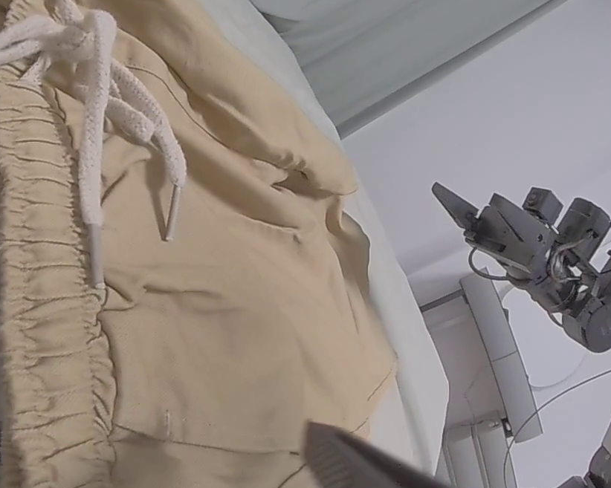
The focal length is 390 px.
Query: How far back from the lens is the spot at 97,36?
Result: It's about 102 mm away.
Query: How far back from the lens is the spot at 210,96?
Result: It's about 199 mm away.
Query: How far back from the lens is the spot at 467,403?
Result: It's about 2545 mm away.
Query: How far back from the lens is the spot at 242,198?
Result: It's about 222 mm away.
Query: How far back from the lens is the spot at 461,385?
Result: It's about 2566 mm away.
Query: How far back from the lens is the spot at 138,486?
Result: It's about 86 mm away.
